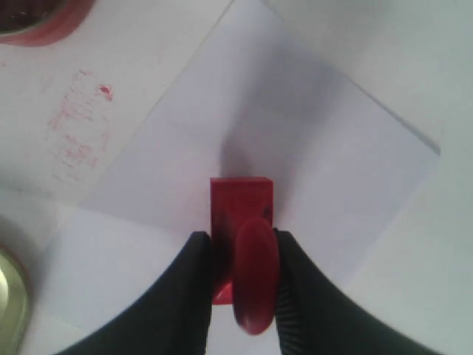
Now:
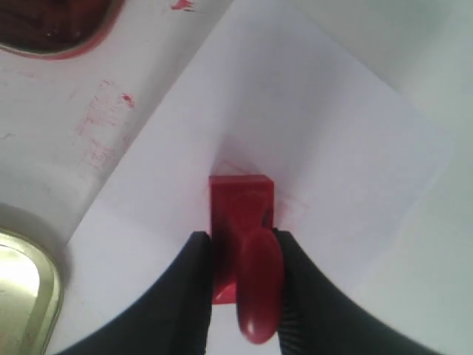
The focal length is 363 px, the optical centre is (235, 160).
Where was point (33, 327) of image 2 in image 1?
out of view
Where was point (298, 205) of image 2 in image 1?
[302, 213]
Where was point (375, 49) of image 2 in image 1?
[393, 33]
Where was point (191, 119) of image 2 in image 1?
[177, 113]
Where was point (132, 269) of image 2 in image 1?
[111, 282]
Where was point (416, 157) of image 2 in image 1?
[447, 159]
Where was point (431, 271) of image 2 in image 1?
[468, 297]
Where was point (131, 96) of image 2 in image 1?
[110, 88]
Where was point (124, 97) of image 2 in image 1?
[102, 88]
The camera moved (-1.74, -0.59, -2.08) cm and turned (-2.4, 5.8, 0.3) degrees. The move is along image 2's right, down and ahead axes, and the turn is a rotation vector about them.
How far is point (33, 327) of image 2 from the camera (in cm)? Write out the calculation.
In image 1: out of view, so can't triangulate
Estimated depth ≈ 15.1 cm
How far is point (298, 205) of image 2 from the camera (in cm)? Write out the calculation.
In image 1: (302, 213)
Lens distortion: small
Corrected for the turn = (302, 213) rotated by (2.4, -5.8, -0.3) degrees = (265, 197)
Parallax in x = 265 − 298 = -33 px
Pixels from centre = 265 − 235 = 30 px
Depth = (focal length × move right − pixels from centre × move ahead) ÷ parallax = (363 × (-1.74) − 30 × (-2.08)) ÷ (-33) = (-631.62 − (-62.4)) ÷ (-33) = -569.22 ÷ (-33) = 17.2 cm
